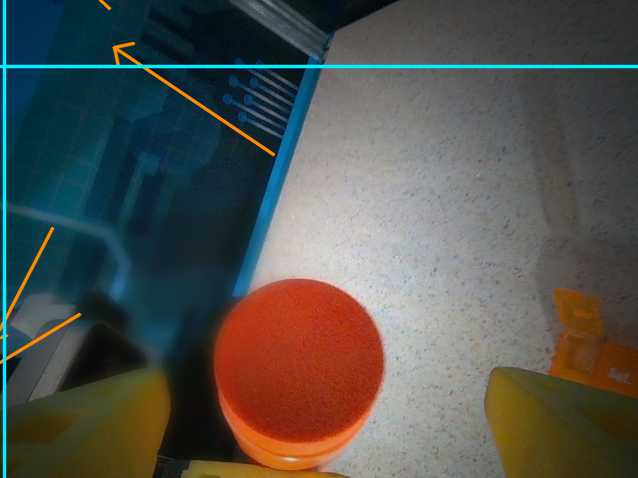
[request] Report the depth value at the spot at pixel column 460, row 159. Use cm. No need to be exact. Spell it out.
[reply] Forty-four centimetres
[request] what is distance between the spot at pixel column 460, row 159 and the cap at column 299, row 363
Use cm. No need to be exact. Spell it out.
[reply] Thirty-nine centimetres
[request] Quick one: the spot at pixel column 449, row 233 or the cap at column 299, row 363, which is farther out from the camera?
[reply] The spot at pixel column 449, row 233
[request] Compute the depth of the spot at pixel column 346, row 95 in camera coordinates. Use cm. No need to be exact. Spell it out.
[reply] Sixty-six centimetres
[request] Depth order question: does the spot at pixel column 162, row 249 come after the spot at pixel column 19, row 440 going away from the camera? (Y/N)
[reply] Y
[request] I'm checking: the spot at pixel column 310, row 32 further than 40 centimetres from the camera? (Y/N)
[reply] Y
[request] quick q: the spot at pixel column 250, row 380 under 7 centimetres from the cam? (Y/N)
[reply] N
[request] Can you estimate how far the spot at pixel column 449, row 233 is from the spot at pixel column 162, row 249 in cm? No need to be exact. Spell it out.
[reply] Fifty-two centimetres
